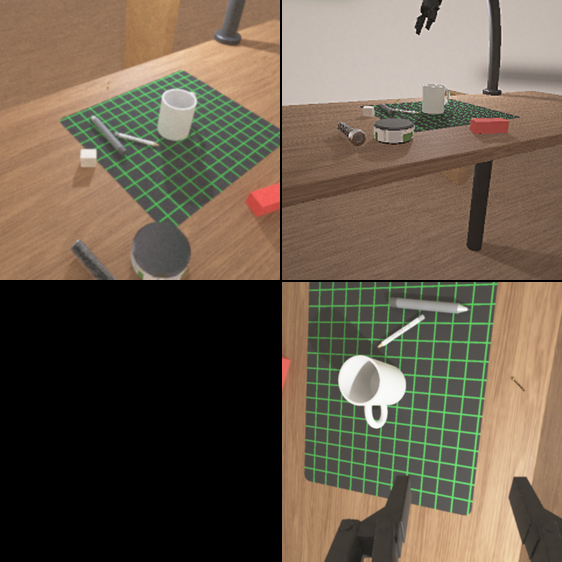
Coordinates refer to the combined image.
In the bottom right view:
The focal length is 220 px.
In the photo, does the pencil at (x=402, y=330) appear to the left of the hand? True or false?
true
What's the along-axis gap between the gripper tips and the marker at (x=427, y=305) in cm? Answer in a sentence.
The gripper's remaining advance to be level with the marker at (x=427, y=305) is 31.5 centimetres.
Must the end effector translate rightward to align with the bolt? True or false?
true
The gripper needs to line up with the mug; what side-to-side move does that take in cm? Answer in a sentence.
The lateral move that lines the hand up with the mug is 14.3 centimetres to the left.
Determine if the end effector, advanced 51 centimetres along its pointing direction, would still be short of the bolt. True or false?
false
Left or right of the claw is the marker at (x=427, y=305)? Answer in a sentence.
The lateral correction needed for the marker at (x=427, y=305) is to the left.
